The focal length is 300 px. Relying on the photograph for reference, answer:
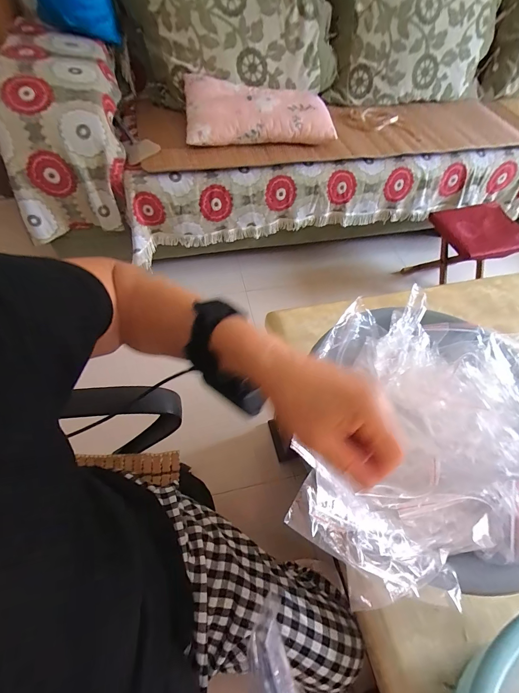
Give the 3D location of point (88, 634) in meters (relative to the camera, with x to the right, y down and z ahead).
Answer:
(-0.140, 0.240, 0.236)

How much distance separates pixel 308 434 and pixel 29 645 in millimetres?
270

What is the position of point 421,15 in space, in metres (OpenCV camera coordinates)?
(0.732, -1.460, 1.466)

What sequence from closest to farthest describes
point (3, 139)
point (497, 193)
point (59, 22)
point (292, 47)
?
point (3, 139), point (59, 22), point (292, 47), point (497, 193)

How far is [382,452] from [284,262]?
4.767 ft

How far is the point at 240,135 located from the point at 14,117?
0.66 meters

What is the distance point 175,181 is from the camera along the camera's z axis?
42.18 inches

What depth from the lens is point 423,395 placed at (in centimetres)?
39.6

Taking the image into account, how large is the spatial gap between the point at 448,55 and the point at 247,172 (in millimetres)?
1220

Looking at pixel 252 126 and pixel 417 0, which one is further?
pixel 417 0

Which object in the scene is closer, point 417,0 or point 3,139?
point 3,139

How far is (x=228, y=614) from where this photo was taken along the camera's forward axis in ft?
1.14

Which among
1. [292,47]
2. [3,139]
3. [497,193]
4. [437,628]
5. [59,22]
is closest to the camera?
[437,628]

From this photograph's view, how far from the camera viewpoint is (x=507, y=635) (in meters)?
0.25

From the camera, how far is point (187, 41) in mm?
1162

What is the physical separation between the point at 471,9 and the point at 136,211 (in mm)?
1766

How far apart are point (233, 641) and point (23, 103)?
1.37 metres

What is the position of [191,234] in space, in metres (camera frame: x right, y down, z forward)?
(-0.252, -0.410, 1.202)

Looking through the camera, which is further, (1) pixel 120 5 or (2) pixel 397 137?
(2) pixel 397 137

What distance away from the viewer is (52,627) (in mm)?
231

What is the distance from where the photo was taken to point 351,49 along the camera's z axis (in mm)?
1452

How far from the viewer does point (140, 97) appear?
138.0 centimetres

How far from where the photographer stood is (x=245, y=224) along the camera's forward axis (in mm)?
1231
